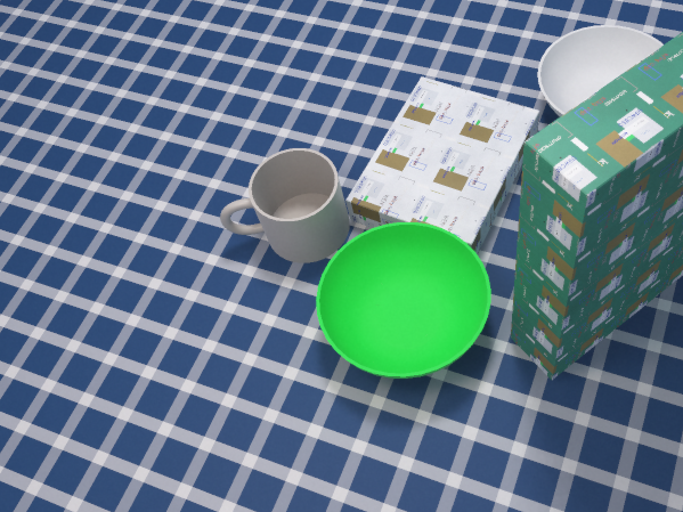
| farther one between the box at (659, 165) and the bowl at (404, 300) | The bowl. |
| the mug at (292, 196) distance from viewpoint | 83.2 centimeters. |
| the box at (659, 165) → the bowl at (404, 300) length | 31.5 centimeters. |
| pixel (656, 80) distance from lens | 48.4 centimeters. |
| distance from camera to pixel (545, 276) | 56.6 centimeters. |
